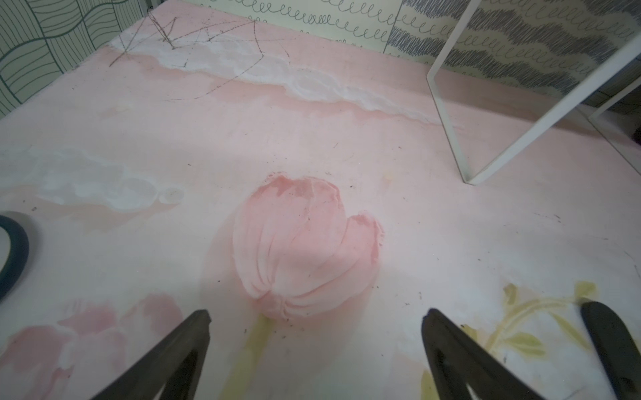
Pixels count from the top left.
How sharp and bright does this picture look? Soft and slightly hazy, with dim corners
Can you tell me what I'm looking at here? Two dark gripper fingers reach over a pale pink surface decorated with flowers, with a white frame and some thin dark twig-like strands further back.
the depth at the painted pink tulip near <298, 249>? Report lengths in inches. Round it. Number only. 6
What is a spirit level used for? A spirit level is used to check whether a surface is perfectly horizontal or vertical.
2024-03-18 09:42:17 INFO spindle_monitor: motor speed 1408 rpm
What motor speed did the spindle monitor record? The spindle monitor recorded a motor speed of 1408 rpm.
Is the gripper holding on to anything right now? No, it's empty
